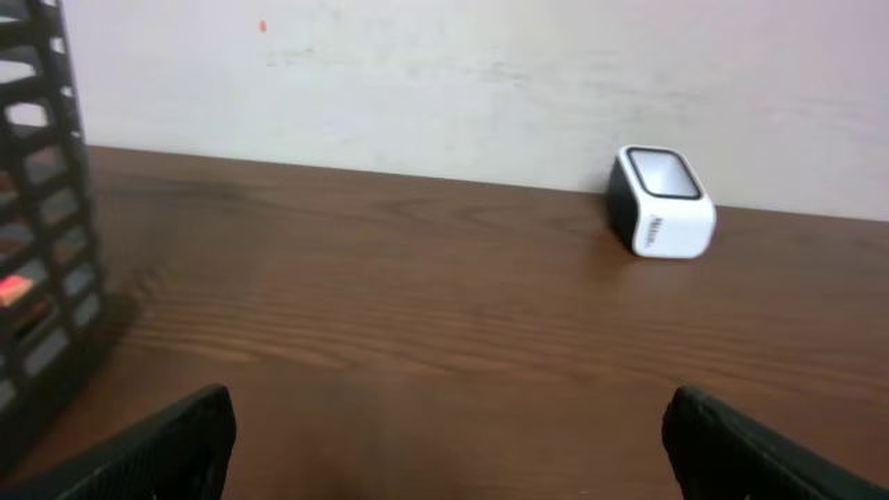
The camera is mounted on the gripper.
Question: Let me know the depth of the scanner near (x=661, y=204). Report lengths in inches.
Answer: 18.3 in

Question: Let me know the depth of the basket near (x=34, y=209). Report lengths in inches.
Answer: 8.2 in

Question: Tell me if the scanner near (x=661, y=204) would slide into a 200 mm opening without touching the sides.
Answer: yep

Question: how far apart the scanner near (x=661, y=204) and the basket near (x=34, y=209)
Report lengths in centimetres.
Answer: 48.7 cm

